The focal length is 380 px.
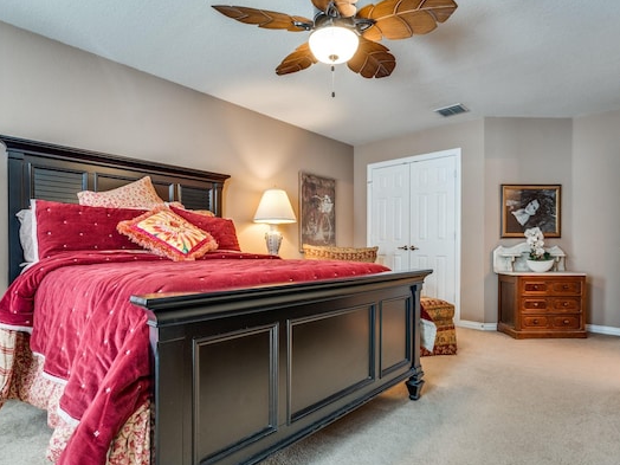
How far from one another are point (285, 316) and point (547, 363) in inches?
101

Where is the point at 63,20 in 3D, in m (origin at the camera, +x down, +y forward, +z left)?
(-1.41, 2.65, 1.63)

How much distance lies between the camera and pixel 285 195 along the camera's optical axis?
4099mm

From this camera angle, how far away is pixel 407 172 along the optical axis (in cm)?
502

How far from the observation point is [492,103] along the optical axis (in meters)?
3.86

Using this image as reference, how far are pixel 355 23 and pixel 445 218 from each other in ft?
10.1

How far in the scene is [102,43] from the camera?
2.91 metres

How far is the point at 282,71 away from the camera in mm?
2692

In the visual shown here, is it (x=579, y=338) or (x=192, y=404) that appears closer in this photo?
(x=192, y=404)

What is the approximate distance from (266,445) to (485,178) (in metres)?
3.91

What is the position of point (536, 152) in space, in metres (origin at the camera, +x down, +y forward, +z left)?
(-0.93, 4.22, -2.64)

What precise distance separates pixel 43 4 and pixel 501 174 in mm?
4343

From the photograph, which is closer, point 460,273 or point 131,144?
point 131,144

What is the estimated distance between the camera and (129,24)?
8.75 ft

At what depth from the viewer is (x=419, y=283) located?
2344 mm

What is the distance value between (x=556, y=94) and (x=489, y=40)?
142 centimetres

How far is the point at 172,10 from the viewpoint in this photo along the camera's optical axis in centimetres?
249

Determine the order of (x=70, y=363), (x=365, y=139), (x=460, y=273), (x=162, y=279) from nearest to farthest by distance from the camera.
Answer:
(x=162, y=279) < (x=70, y=363) < (x=460, y=273) < (x=365, y=139)

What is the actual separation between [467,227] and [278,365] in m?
3.61

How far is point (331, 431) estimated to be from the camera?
1.92 meters

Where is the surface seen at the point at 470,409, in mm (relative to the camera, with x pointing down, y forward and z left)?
(1032, 2102, -934)

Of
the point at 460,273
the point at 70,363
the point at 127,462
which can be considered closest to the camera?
the point at 127,462

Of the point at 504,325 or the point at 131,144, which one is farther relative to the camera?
the point at 504,325
